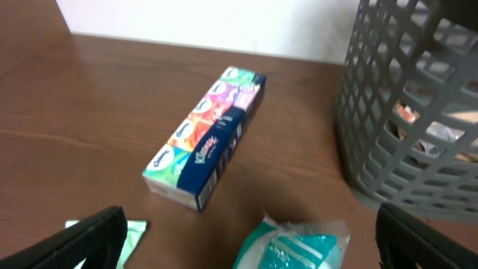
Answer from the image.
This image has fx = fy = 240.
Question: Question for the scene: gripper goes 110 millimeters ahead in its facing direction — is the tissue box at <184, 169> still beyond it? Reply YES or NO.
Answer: YES

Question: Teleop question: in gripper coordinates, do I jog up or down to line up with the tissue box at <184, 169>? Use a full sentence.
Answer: In the gripper's own frame, pointing straight at the tissue box at <184, 169> requires the gripper to move down.

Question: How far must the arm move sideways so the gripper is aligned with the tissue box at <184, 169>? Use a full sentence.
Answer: Seen from the wrist camera, the tissue box at <184, 169> is offset from the fingertips by 67 millimeters left.

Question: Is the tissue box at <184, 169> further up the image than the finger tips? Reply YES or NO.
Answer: YES.

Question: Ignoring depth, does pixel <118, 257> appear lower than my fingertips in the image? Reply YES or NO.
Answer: YES.

